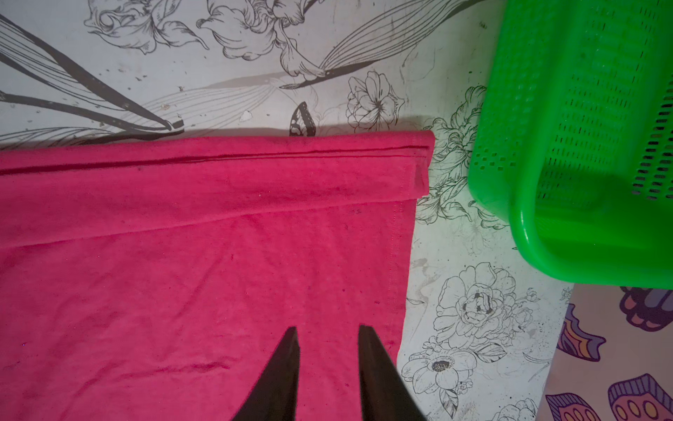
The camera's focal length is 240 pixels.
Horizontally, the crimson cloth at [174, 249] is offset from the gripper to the left.
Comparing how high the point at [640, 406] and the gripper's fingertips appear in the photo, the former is lower.
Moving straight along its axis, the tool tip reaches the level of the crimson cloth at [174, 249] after 111 mm.
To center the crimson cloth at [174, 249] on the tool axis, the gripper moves 143 mm left and 39 mm down.
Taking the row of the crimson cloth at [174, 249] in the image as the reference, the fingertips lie below it.
